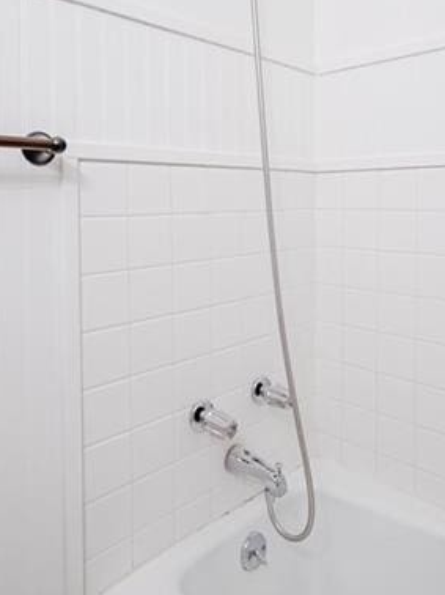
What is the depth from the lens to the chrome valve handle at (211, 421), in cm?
116.7
